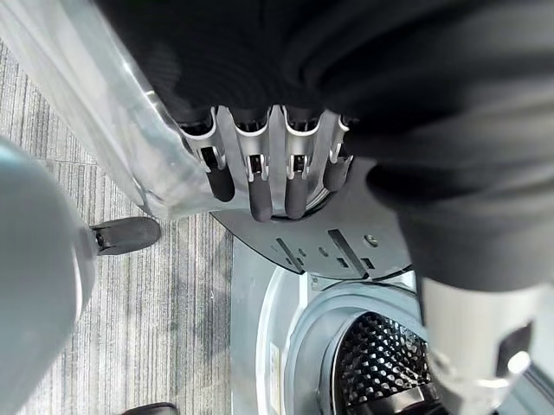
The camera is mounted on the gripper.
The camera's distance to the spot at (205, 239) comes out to 61.8 cm.
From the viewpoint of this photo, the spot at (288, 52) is 6.1 cm away.
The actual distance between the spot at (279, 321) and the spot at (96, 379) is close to 40.2 cm.
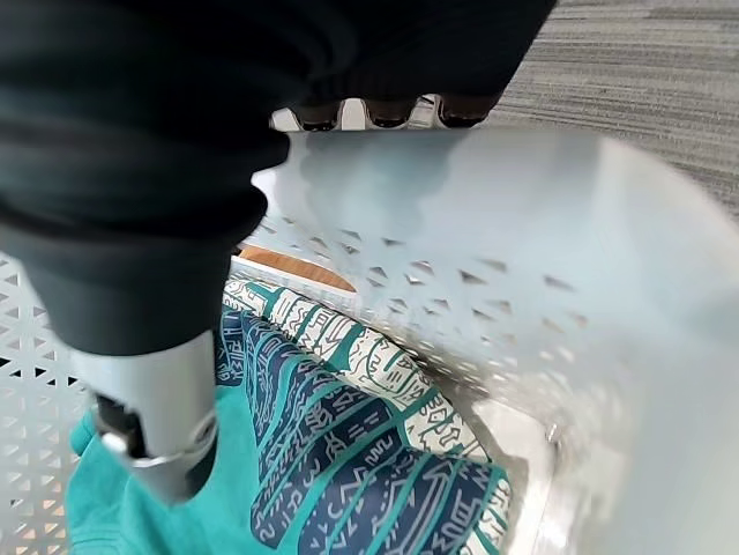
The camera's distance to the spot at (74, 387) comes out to 22.2 cm.
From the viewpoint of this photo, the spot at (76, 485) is 19.4 cm away.
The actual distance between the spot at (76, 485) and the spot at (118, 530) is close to 3.8 cm.
